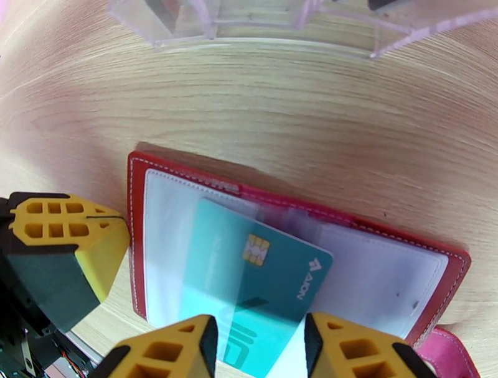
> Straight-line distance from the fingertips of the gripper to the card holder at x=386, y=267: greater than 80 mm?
No
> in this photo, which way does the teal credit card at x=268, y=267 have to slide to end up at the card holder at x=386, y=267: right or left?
Right
